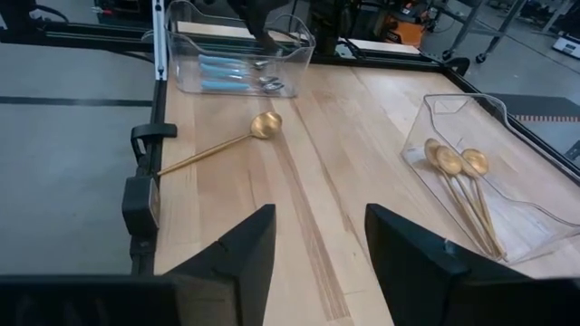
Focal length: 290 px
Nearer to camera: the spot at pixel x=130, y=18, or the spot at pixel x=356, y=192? The spot at pixel x=356, y=192
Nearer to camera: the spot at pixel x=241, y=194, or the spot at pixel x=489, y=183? The spot at pixel x=241, y=194
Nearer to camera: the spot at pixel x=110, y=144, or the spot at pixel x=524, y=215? The spot at pixel x=524, y=215
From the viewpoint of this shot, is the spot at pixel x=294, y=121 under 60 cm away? Yes
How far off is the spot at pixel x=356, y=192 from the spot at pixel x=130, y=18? 261.9 cm
